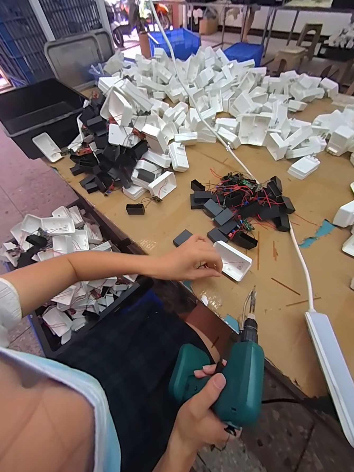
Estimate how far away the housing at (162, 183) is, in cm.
54.5
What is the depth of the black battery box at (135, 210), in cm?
52.0
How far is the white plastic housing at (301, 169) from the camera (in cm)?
57.4
